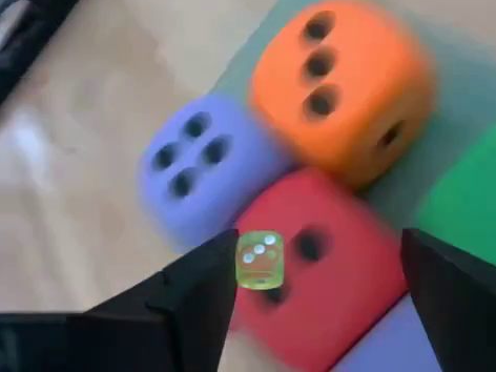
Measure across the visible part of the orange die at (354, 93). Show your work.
Physical size ≈ 10.0 cm
Edge pixels: (286, 25), (407, 146)
Size in pixels = √((407 − 286)² + (146 − 25)²) = 171 px
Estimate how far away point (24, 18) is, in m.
0.477
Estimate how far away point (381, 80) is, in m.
0.161
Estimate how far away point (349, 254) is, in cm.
14.7
